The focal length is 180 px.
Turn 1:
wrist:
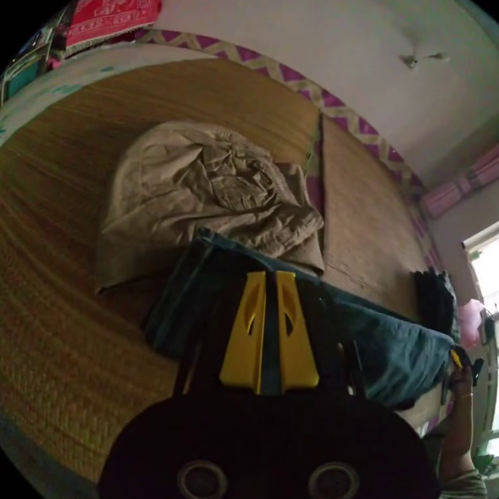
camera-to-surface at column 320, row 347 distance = 6.5 centimeters.
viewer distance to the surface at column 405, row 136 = 120.2 centimeters.
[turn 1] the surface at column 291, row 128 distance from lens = 79.1 centimeters.
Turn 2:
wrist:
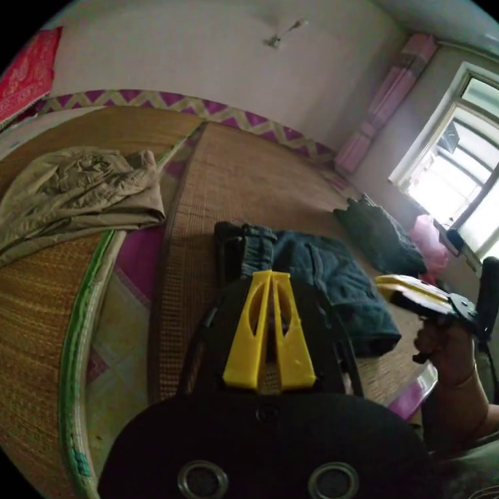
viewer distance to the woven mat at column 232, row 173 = 73.2 centimeters.
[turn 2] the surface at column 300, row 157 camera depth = 163.5 centimeters.
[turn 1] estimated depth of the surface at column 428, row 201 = 131.8 centimeters.
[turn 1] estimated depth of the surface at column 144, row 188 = 31.4 centimeters.
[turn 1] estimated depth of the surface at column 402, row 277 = 64.3 centimeters.
